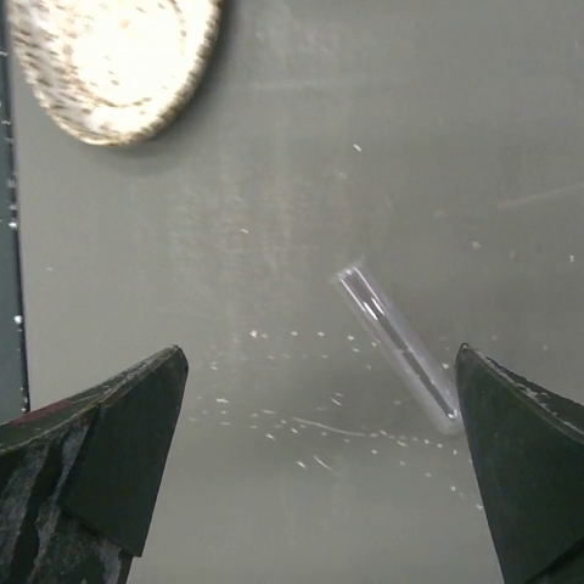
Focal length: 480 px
After a 90-degree clockwise rotation of the image, is the round speckled disc positioned below or above the test tube?
above
The test tube is not as close as the round speckled disc to which side edge of the photo, right or left?
left
